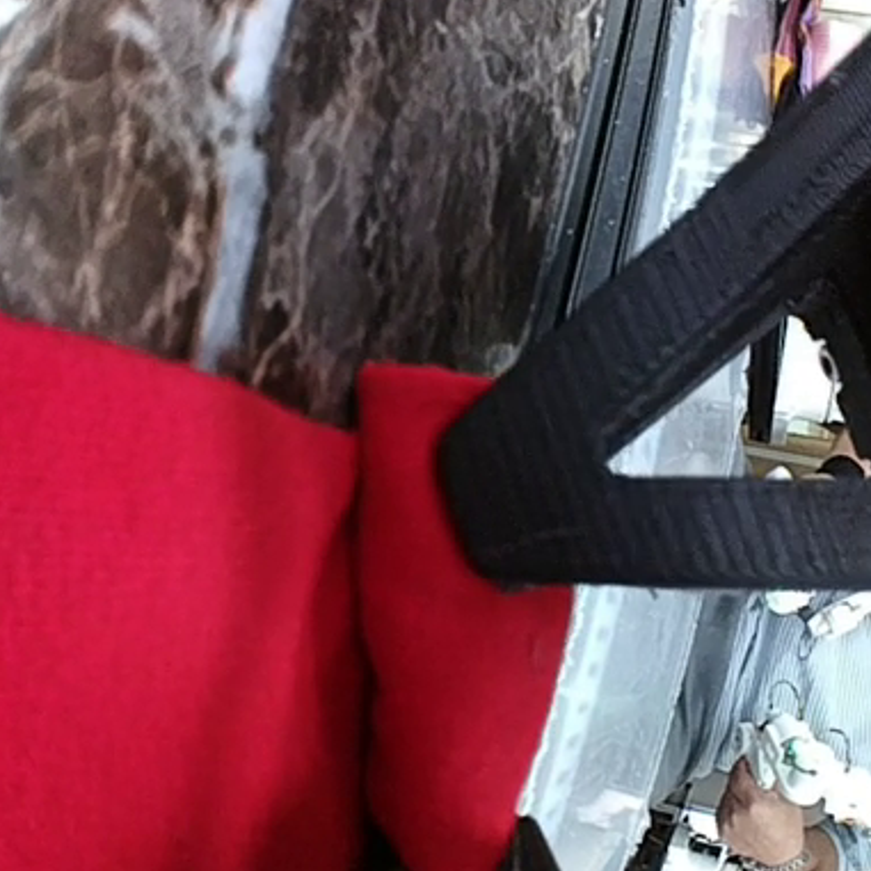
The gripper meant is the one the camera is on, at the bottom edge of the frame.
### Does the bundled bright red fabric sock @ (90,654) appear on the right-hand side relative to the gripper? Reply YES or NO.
NO

